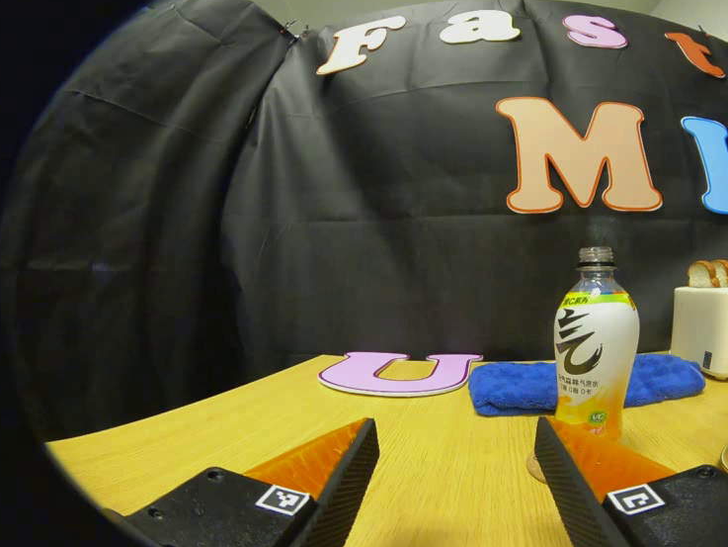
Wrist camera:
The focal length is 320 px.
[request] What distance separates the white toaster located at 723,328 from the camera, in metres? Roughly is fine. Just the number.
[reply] 0.20
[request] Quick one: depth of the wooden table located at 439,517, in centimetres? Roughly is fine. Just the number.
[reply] 16
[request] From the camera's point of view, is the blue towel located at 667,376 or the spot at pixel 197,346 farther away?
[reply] spot at pixel 197,346
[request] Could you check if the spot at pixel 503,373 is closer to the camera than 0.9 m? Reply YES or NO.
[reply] YES.
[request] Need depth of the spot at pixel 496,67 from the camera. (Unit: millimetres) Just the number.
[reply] 576
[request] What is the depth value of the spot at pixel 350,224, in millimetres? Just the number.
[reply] 715
